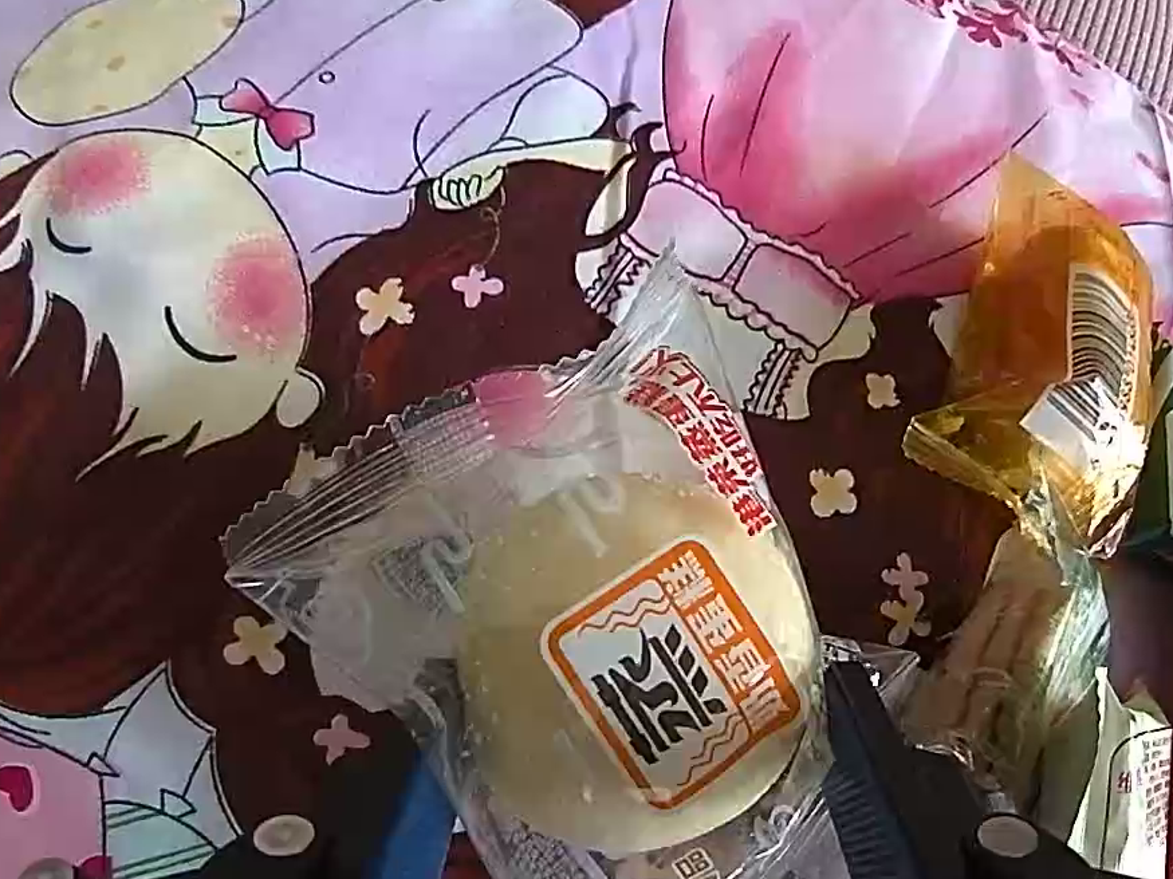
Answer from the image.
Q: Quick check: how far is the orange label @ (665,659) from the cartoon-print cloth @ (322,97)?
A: 163 mm
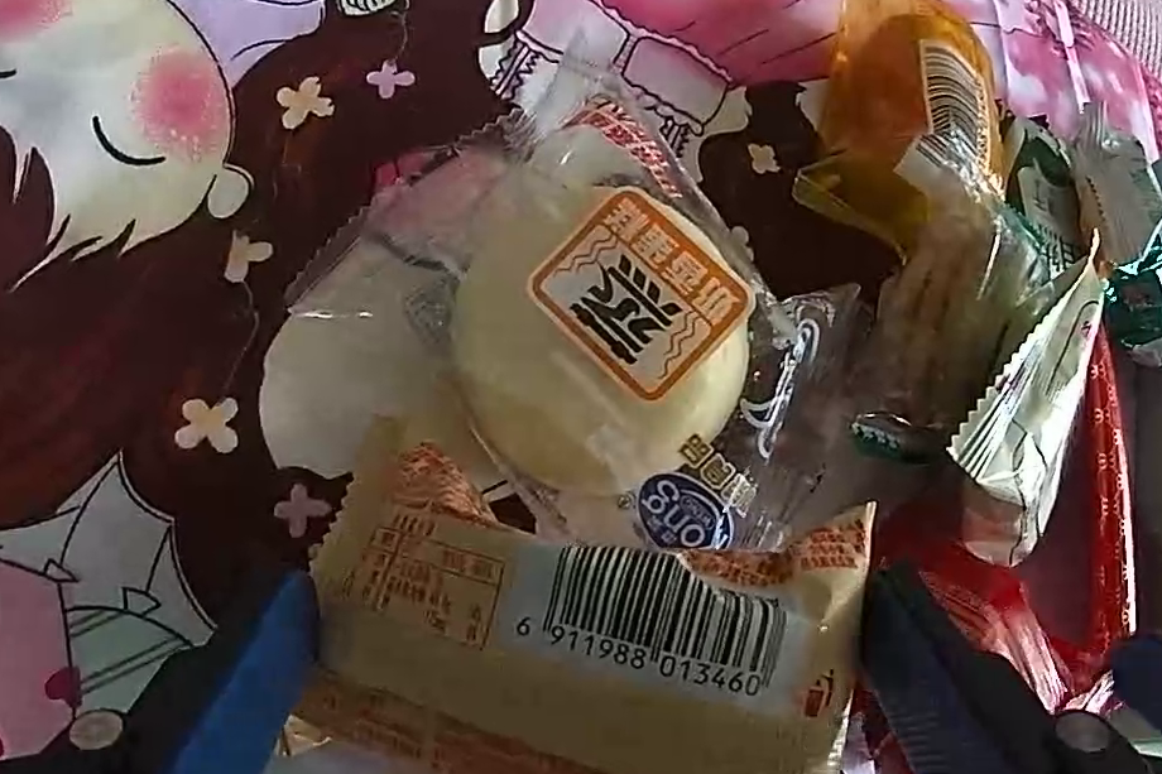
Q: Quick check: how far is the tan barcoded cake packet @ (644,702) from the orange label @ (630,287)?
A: 66 mm
